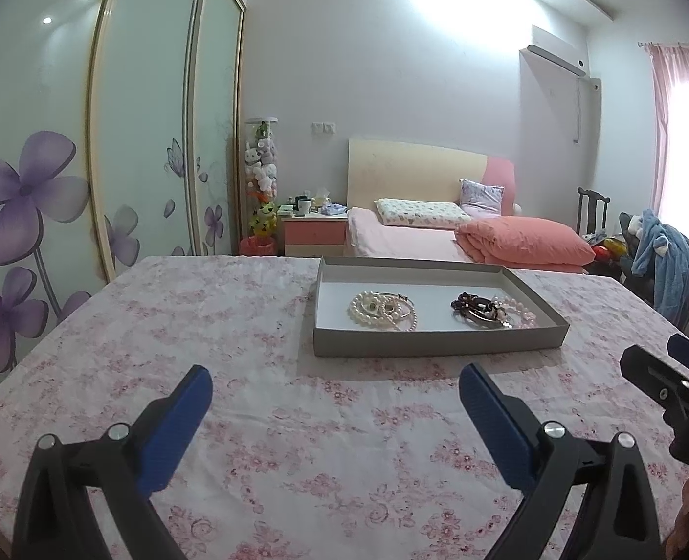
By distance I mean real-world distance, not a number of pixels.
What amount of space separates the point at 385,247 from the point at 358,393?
1.372 meters

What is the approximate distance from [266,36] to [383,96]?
3.587ft

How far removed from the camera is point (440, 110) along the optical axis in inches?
83.04

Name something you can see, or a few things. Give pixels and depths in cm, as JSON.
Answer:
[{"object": "pink nightstand", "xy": [314, 235], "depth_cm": 212.7}, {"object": "shallow grey tray", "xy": [436, 345], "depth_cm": 30.2}, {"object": "orange quilt", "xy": [524, 247], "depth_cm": 124.3}]

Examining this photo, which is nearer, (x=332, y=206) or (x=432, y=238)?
(x=432, y=238)

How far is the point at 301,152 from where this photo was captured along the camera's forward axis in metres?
2.206

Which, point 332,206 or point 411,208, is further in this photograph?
point 332,206

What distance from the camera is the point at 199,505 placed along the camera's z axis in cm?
14.1

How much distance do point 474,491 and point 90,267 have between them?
102.5 centimetres

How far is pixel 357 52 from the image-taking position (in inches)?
74.45

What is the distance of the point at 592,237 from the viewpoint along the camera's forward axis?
6.381 ft

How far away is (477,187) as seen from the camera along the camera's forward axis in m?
2.209

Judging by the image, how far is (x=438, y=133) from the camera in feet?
7.177

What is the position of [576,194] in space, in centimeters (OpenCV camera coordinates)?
(249.8, -92.6, 241.3)

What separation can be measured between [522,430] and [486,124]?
278.3cm

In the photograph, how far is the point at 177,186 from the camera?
130.5cm

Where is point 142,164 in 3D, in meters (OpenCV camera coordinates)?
(-0.827, -0.482, 0.961)
